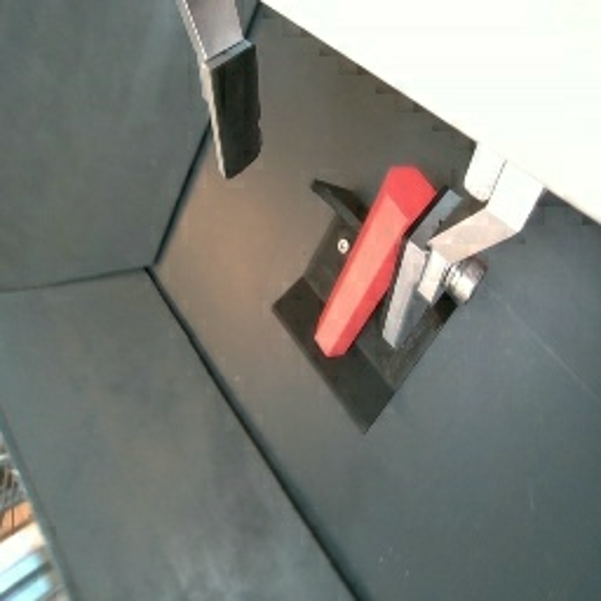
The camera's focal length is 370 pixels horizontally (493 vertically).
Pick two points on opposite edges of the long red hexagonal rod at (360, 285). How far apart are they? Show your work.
Physical size ≈ 14.8 cm
Edges: (326, 355), (417, 172)
Size in pixels = √((417 - 326)² + (355 - 172)²) = 204 px
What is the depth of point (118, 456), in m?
0.40
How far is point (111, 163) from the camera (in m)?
0.41
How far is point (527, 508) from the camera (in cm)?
28.4
